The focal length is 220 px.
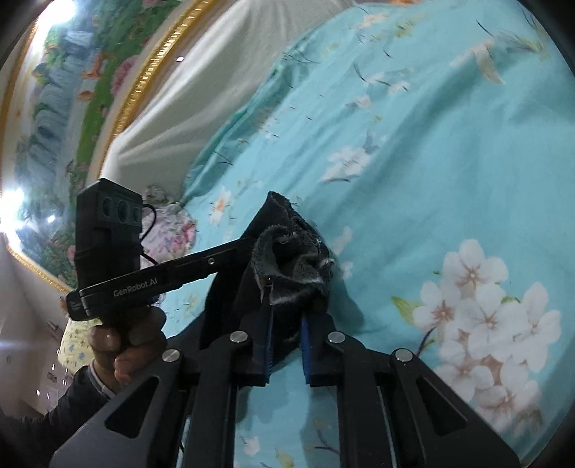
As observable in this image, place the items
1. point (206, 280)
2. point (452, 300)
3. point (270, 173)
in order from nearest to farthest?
1. point (452, 300)
2. point (270, 173)
3. point (206, 280)

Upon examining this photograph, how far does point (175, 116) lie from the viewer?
0.51 metres

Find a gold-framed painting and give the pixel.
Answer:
(72, 90)

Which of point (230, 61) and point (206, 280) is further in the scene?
point (230, 61)

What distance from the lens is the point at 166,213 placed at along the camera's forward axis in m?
0.61

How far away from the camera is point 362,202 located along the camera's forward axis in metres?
0.13

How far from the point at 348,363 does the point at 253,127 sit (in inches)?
21.44

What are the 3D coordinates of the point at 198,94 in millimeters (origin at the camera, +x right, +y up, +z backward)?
(-246, 404, -494)

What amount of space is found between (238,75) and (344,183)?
55.5cm

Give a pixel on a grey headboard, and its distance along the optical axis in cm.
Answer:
[201,94], 49.7 cm

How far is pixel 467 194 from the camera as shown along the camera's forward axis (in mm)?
74

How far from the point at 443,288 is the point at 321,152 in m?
0.18

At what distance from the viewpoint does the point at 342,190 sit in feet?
0.51

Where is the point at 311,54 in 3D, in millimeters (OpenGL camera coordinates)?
(64, 441, -395)

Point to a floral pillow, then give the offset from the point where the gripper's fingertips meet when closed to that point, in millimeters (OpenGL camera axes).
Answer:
[169, 230], offset (-339, 55, -452)

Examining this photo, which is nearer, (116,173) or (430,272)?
(430,272)

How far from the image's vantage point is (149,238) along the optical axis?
23.41 inches

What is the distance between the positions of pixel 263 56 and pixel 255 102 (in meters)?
0.16

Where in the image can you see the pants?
(291, 259)

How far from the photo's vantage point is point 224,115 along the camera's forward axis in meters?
0.53

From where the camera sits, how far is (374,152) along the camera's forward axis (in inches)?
5.61
